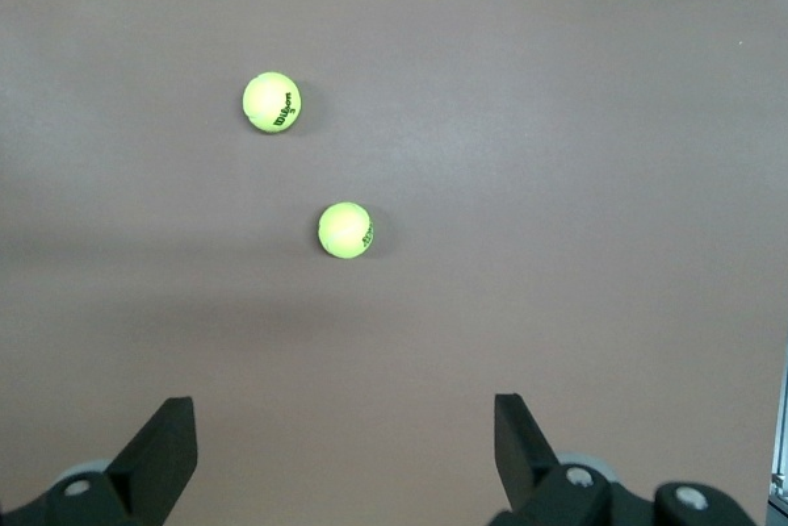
- Distance between end-effector fingertips and the tennis ball @ [344, 230]?
- Something like 17.2 inches.
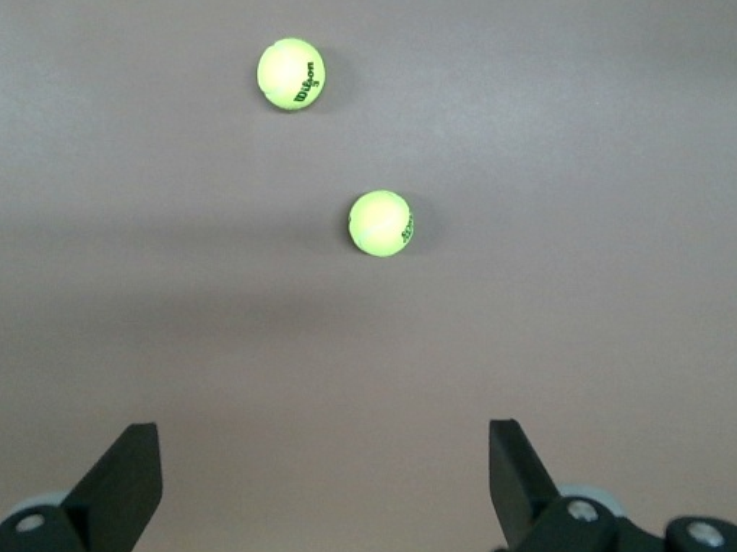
- Distance between end-effector fingertips and the tennis ball @ [292, 72]?
- Something like 17.0 inches.
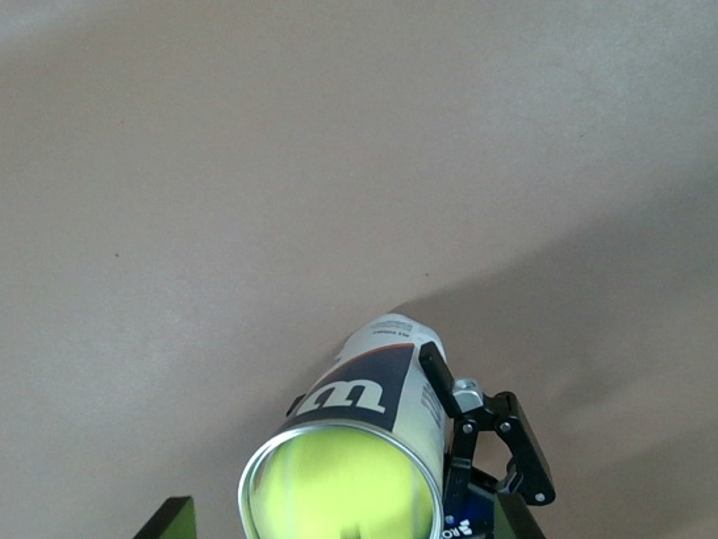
- Distance between end-effector fingertips and the tennis ball @ [342, 506]?
- Something like 1.9 inches.
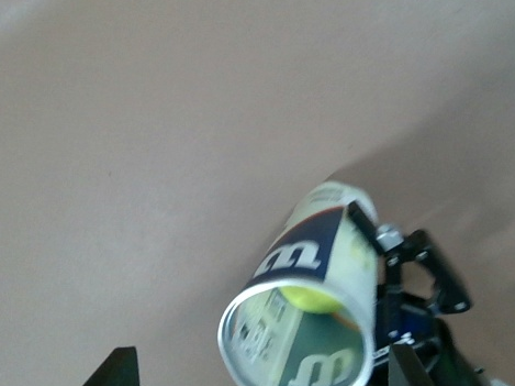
- Distance between end-effector fingertips and the tennis ball @ [310, 300]?
- Something like 4.8 inches.
